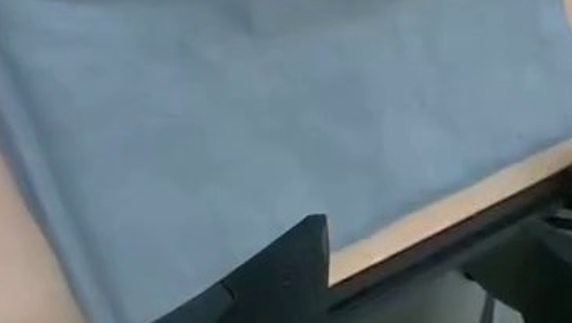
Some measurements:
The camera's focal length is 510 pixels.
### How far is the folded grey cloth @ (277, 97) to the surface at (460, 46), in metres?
0.093 metres.

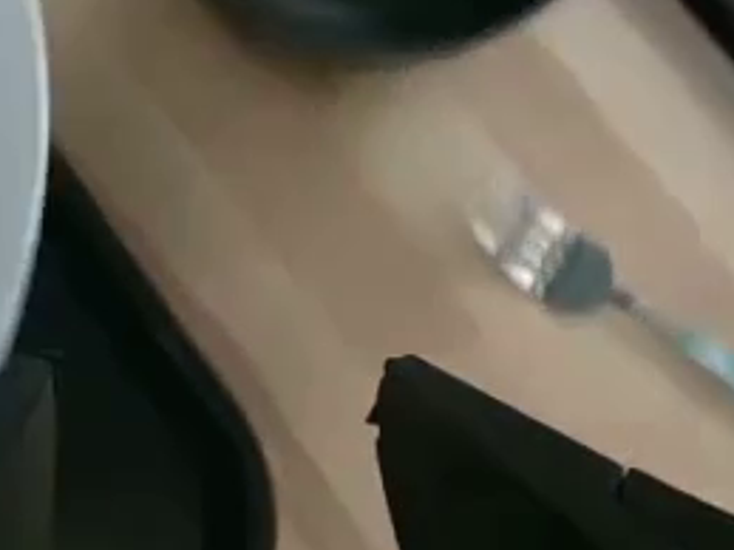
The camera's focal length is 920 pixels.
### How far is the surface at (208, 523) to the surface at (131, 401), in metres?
0.048 metres.

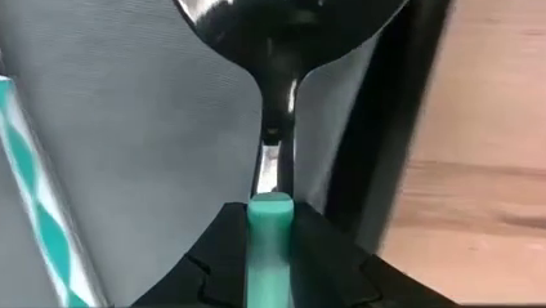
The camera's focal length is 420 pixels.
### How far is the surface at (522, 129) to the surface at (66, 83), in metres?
0.129 metres.

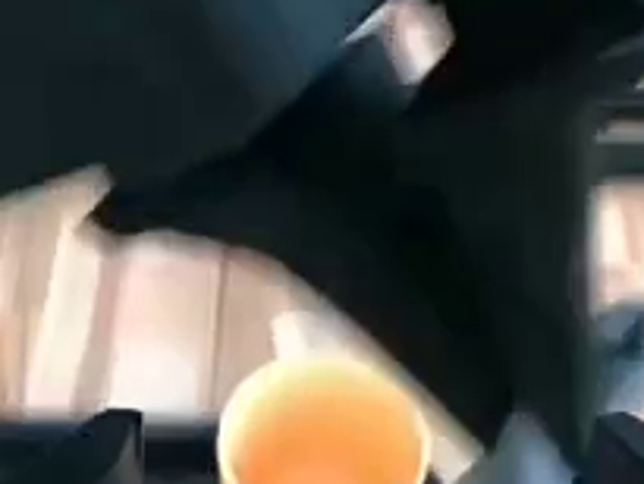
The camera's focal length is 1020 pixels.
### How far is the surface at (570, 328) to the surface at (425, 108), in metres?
0.034 metres.

